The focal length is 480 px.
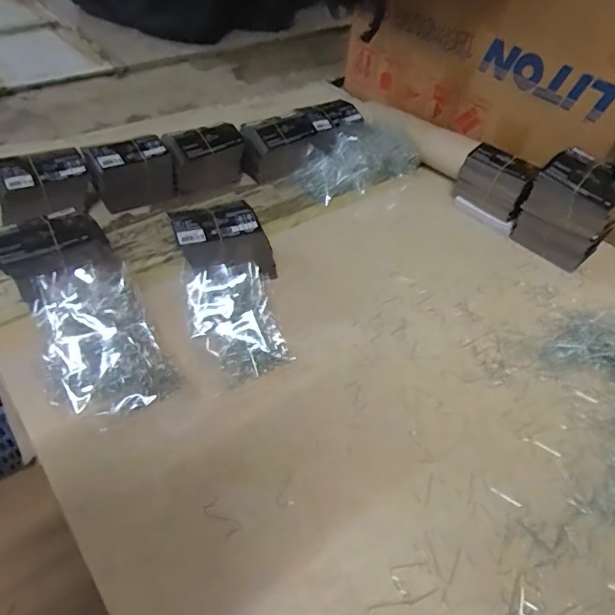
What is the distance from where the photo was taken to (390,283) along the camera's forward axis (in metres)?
0.62

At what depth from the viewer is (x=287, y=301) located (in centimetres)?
58.6

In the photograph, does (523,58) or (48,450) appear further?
(523,58)

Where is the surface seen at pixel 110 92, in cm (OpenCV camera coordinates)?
(-38.3, -41.9, 94.1)

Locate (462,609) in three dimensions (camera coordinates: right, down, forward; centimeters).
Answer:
(11.9, 23.3, 37.3)

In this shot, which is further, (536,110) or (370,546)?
(536,110)

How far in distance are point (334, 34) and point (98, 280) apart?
915mm

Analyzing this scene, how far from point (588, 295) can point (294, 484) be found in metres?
0.47

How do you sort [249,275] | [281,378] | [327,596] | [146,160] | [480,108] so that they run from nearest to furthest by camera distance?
1. [327,596]
2. [281,378]
3. [249,275]
4. [146,160]
5. [480,108]

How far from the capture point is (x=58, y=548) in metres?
1.01

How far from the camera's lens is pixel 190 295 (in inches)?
21.28

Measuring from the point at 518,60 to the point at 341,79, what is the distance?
0.44 metres

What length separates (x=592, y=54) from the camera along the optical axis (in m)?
0.65

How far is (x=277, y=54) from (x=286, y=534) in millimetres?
1069

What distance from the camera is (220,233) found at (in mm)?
560

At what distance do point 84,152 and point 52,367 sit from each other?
307mm

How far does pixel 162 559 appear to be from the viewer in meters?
0.38

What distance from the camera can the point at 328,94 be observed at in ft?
3.23

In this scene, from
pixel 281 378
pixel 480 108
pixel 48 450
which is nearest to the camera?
pixel 48 450

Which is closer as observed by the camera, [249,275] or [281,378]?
[281,378]

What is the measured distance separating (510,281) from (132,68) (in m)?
0.85

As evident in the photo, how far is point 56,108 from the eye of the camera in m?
0.92

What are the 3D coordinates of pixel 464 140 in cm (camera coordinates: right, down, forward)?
(26.6, -28.2, 81.9)
